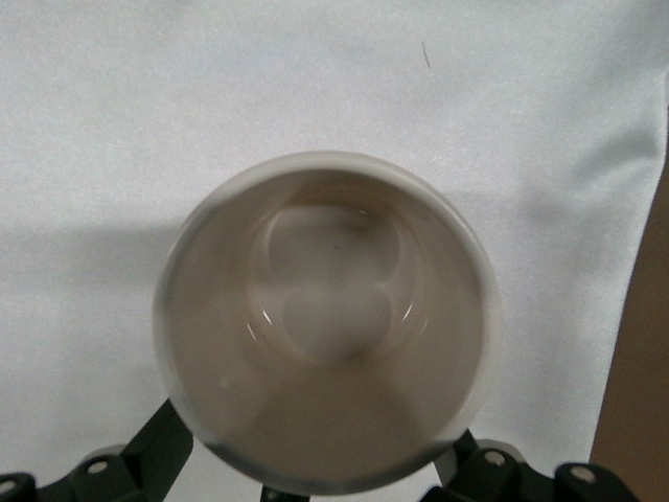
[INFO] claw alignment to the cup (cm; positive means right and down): [0.6, -3.1]
